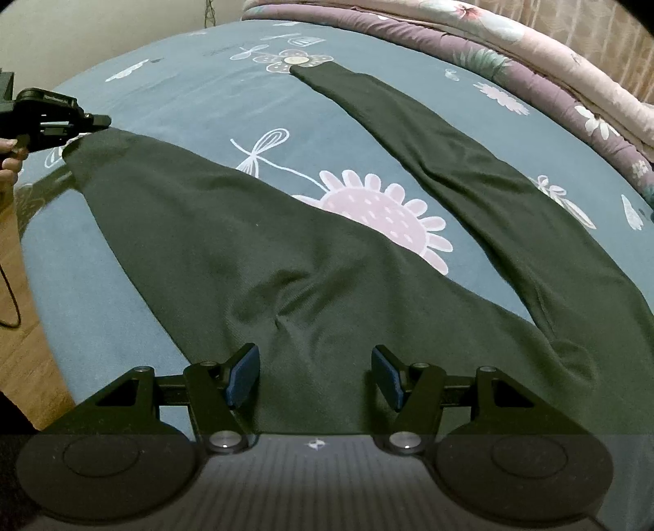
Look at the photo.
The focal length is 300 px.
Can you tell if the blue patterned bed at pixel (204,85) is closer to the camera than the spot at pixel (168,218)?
No
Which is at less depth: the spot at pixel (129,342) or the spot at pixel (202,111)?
It's the spot at pixel (129,342).
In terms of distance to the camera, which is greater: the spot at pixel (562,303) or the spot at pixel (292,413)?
My answer is the spot at pixel (562,303).
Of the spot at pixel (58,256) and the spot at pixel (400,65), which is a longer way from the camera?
The farther one is the spot at pixel (400,65).
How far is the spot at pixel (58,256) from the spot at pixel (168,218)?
It's about 126 millimetres.
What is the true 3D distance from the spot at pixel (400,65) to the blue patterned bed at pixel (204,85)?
I get 423 millimetres.
